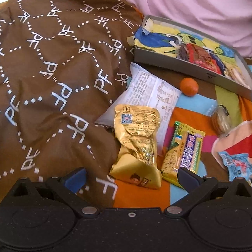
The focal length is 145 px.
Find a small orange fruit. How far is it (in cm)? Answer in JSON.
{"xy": [189, 87], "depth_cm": 24.0}
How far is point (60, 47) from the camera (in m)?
0.19
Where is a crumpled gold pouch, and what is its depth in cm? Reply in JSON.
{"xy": [137, 145], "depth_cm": 17.1}
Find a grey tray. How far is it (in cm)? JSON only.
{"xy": [233, 86], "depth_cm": 26.0}
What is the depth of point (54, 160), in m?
0.13
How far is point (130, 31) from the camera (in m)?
0.26
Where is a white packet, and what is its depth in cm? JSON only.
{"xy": [147, 97], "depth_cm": 20.5}
